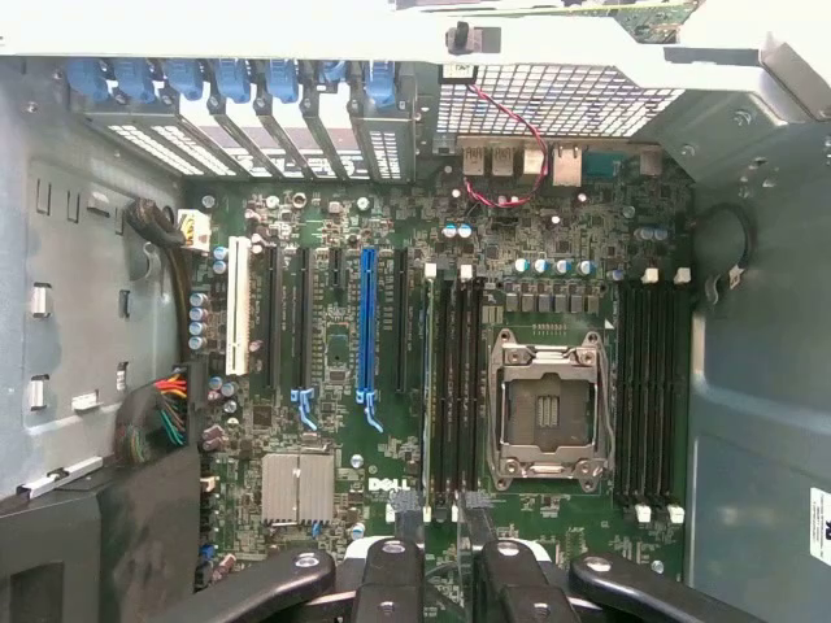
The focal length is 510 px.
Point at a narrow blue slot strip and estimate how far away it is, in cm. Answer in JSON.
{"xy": [365, 325], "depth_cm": 32.4}
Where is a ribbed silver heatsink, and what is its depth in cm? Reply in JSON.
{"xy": [297, 486], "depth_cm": 32.7}
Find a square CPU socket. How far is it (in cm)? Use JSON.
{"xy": [548, 410], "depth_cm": 33.0}
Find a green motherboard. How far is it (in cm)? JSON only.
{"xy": [336, 219], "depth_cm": 33.4}
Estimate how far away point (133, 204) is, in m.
0.273
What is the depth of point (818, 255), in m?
0.230
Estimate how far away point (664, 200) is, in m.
0.333
